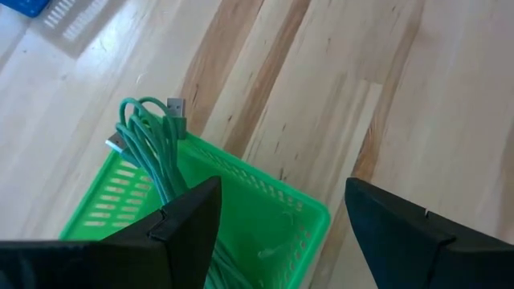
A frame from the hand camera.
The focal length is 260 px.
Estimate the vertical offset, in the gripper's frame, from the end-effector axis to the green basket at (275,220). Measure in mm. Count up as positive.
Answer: -68
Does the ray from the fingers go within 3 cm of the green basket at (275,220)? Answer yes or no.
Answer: No
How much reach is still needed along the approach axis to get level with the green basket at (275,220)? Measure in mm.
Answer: 75
